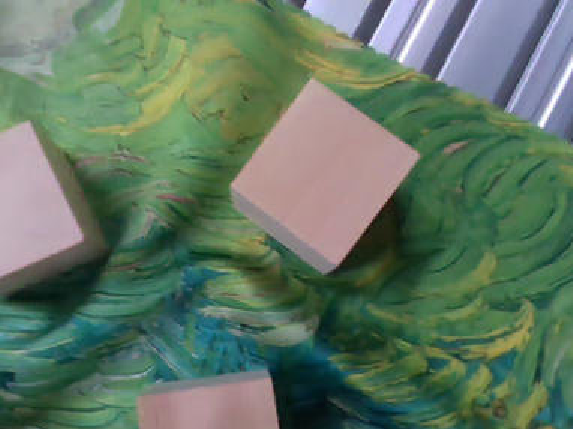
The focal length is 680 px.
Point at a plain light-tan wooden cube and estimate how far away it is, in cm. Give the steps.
Pixel: (324, 173)
Edges: (267, 136), (375, 217)
Span in the image = √((375 - 267)² + (217 - 136)²) = 135 px
Physical span ≈ 5.9 cm
Distance = focal length · physical span / span in the image = 680 · 5.9 / 135 = 29.7 cm
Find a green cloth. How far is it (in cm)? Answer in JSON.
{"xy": [480, 357], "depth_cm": 34.1}
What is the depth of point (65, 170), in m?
0.33
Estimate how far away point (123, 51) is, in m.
0.36
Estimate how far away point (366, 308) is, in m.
0.34
